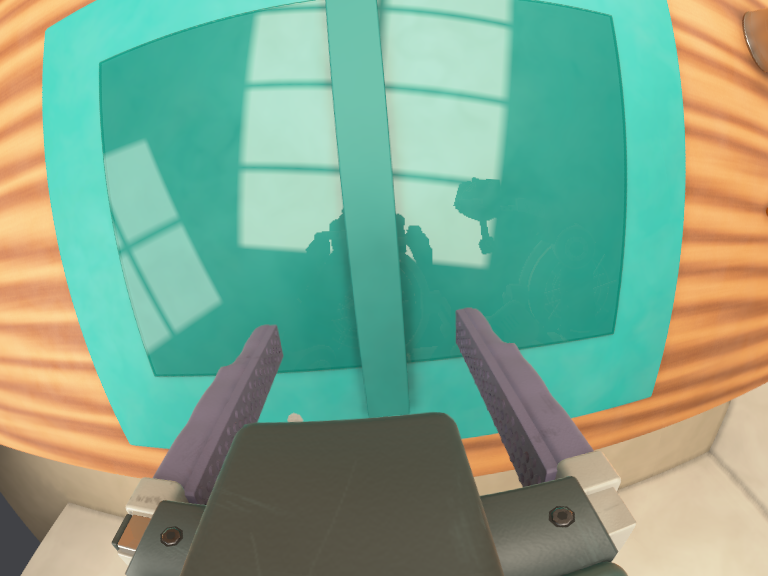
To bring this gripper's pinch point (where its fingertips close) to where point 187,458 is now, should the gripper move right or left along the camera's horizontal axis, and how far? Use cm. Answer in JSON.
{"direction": "left", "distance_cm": 4.3}

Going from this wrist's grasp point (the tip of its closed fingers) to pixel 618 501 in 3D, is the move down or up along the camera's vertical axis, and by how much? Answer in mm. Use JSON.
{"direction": "down", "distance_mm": 24}

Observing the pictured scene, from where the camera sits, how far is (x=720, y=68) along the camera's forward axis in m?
0.189

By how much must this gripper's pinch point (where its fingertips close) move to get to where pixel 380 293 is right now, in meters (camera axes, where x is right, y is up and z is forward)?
(0.005, 0.018, 0.058)

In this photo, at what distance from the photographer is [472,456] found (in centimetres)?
29.1

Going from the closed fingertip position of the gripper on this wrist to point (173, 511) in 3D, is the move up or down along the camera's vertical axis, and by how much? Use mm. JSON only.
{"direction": "down", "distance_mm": 21}

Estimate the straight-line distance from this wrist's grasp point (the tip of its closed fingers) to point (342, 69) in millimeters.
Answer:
146

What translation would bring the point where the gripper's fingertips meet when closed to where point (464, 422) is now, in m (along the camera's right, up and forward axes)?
(0.070, -0.083, 0.101)

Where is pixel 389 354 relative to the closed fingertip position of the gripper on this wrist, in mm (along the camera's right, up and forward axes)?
(11, -22, 72)

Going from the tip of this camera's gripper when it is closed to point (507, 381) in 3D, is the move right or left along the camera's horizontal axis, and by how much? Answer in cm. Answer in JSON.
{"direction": "right", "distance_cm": 4.6}

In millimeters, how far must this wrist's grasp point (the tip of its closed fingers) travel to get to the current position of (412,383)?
103

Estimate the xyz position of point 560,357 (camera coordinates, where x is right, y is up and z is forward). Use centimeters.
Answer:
(13.3, -5.2, 25.5)

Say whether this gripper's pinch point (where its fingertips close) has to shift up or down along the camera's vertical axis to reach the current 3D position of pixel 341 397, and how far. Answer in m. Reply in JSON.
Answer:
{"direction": "down", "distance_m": 0.058}

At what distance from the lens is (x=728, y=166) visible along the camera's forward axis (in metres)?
0.217

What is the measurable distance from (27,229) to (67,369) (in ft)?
0.441

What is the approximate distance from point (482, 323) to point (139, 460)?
1.165ft

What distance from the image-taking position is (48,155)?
188 millimetres

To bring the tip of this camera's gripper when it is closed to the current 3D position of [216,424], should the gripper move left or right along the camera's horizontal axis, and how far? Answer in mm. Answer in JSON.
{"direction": "left", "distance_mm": 41}

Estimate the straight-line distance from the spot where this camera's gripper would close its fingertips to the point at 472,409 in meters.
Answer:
0.142

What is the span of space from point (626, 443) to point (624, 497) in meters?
0.368
